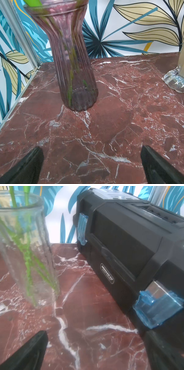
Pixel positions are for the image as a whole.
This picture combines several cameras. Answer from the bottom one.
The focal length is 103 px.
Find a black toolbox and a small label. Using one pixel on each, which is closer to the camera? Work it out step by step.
Black toolbox: pixel (134, 238), depth ≈ 17.1 cm
Small label: pixel (107, 273), depth ≈ 26.8 cm
Compare the depths: 17.1 < 26.8
Closer: black toolbox
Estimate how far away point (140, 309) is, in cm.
18.5
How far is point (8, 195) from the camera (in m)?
0.14
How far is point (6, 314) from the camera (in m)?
0.23
